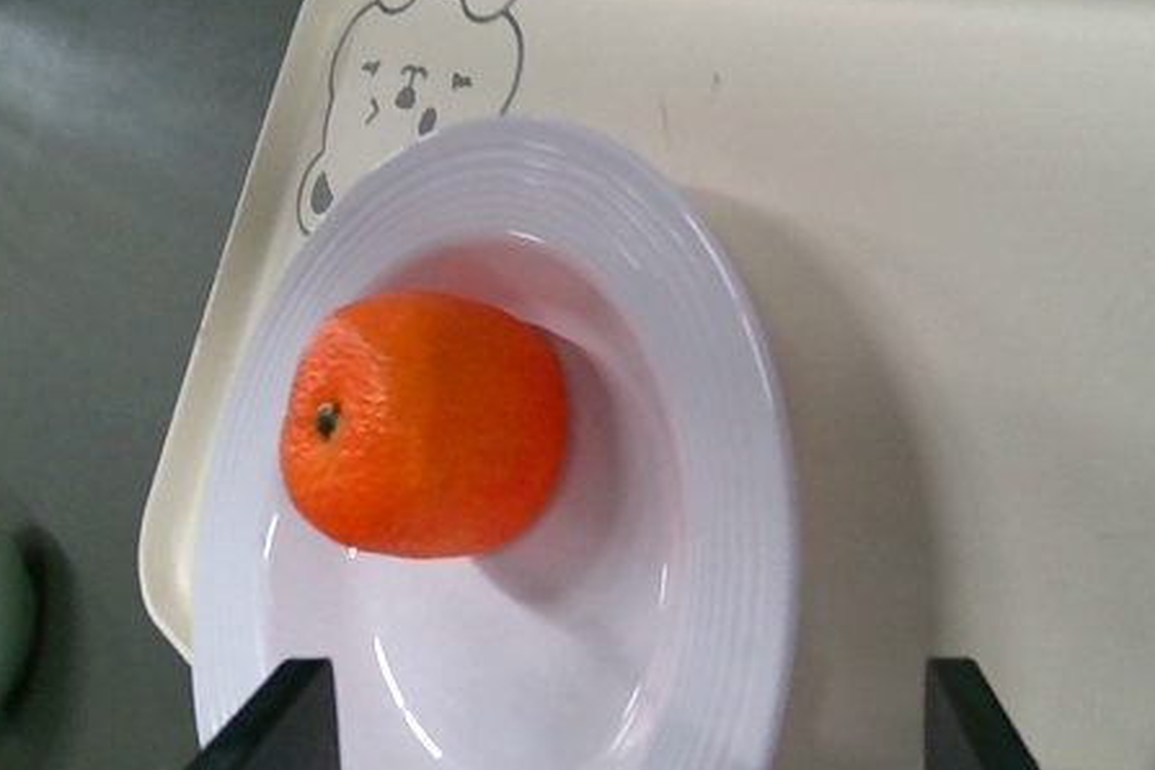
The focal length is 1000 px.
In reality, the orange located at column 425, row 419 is 68 mm wide.
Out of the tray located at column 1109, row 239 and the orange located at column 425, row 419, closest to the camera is the tray.
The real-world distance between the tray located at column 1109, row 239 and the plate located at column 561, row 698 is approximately 172 mm.
